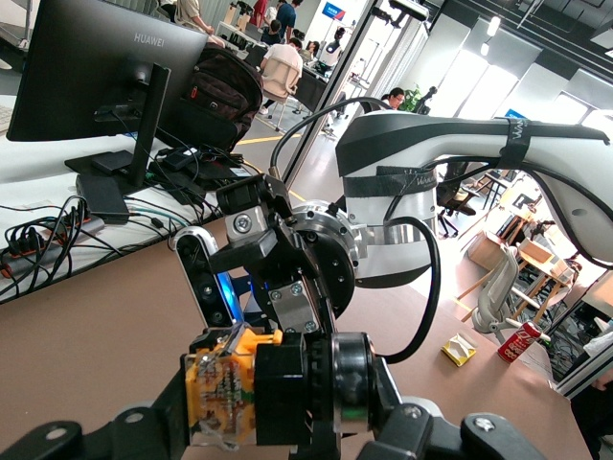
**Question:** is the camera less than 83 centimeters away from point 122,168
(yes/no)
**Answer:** no

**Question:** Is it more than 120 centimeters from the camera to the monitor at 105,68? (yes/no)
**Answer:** no

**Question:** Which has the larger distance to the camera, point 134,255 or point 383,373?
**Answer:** point 134,255

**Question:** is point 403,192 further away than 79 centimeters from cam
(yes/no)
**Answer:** no

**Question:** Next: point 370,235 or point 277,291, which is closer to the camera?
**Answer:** point 277,291

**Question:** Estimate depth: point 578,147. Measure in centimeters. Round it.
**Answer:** about 35 centimeters

